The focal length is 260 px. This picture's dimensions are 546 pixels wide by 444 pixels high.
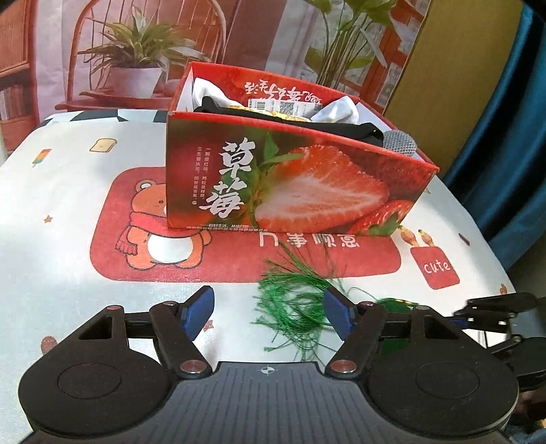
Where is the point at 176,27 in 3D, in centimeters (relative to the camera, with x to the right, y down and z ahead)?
(-21.7, -47.4, 43.0)

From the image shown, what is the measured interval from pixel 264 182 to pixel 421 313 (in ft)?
0.580

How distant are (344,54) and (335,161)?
1.741ft

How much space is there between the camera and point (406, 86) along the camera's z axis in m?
0.609

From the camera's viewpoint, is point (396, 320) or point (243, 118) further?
point (243, 118)

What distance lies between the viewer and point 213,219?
0.252 meters

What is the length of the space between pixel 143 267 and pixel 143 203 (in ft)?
0.292

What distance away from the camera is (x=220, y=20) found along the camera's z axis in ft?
1.445

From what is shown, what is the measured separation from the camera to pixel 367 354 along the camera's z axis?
6.3cm

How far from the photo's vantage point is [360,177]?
244 millimetres

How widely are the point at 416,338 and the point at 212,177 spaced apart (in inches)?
7.64

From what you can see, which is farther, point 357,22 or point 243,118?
point 357,22

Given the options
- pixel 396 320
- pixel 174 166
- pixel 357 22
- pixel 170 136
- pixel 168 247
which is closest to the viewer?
pixel 396 320

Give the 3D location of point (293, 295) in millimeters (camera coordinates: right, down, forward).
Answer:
(24, 65, 238)

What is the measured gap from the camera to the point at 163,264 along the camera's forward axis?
22.4 cm

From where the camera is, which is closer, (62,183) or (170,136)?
(170,136)

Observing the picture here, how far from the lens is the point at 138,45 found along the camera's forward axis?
17.19 inches

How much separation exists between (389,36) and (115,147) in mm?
729

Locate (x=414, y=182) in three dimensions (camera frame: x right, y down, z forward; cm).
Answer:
(17.6, -5.5, 26.6)

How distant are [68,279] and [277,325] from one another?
201 mm

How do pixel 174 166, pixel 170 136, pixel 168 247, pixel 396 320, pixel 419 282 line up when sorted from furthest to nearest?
pixel 419 282, pixel 168 247, pixel 174 166, pixel 170 136, pixel 396 320

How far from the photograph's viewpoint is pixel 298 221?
279 mm

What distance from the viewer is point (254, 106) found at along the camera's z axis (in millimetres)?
385
